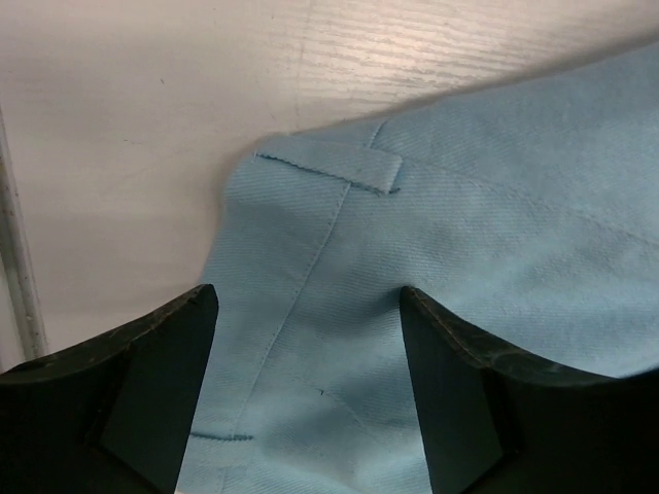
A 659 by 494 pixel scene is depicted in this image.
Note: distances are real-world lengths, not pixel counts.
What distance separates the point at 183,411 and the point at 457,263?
0.102m

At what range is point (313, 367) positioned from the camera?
6.73 inches

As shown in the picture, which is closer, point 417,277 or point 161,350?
point 161,350

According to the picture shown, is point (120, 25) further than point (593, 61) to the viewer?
No

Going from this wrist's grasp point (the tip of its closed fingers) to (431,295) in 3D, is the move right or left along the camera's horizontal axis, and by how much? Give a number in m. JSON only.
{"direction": "right", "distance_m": 0.047}

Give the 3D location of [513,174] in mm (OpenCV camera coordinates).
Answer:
(64, -26, 135)

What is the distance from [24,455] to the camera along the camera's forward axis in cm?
6.0

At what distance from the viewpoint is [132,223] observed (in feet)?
0.510

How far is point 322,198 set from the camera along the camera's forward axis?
5.58 inches

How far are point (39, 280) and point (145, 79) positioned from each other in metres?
0.089

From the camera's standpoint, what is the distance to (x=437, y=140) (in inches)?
5.34

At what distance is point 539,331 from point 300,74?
0.439ft

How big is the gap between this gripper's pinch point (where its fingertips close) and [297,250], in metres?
0.017

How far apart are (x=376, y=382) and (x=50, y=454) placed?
12.7cm

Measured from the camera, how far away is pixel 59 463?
6.7cm

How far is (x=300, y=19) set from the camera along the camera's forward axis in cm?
13.8

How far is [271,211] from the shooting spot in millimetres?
146

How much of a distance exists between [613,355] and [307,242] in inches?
5.17

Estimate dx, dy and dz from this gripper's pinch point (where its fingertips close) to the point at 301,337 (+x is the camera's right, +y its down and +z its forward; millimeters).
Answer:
(-3, 18, 16)

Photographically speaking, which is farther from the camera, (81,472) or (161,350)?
(161,350)

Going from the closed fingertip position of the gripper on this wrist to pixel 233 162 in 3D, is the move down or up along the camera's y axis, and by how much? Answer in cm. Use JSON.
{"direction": "up", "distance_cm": 5.0}

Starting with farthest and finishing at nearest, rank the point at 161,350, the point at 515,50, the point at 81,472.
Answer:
the point at 515,50 → the point at 161,350 → the point at 81,472

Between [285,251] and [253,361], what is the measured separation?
0.172 feet

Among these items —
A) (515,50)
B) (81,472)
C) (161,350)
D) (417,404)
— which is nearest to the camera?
(81,472)

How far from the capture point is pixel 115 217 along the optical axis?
15.4 centimetres

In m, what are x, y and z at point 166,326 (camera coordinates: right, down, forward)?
(-0.041, 0.020, 0.105)

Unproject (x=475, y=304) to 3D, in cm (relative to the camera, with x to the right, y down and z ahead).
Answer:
(5.9, 2.0, 15.4)
